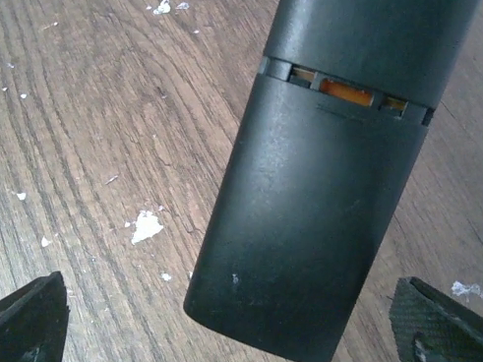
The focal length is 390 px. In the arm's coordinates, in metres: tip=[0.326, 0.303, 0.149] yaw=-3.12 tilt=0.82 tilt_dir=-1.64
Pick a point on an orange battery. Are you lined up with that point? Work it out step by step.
Orange battery: pixel (348, 91)
Spot straight below the gripper: (242, 300)
Offset right in the picture ≈ 0.019 m
Offset up in the picture ≈ 0.042 m
Picture right, in the arm's axes = (cos(yaw), sin(yaw)) = (cos(-3.12), sin(-3.12)) = (-1.000, -0.022)
Picture up, in the arm's axes = (-sin(yaw), cos(yaw)) = (0.022, -1.000)
Move = offset right · picture right + offset up · picture up = 0.019 · (-1.000, -0.022) + 0.042 · (0.022, -1.000) = (-0.018, -0.042) m
New position = tip + move = (0.326, 0.303) + (-0.018, -0.042) = (0.308, 0.261) m
Distance to move = √((-0.018)² + (-0.042)²) = 0.046 m
Lined up (within 0.02 m)? 0.046 ≥ 0.02, so no
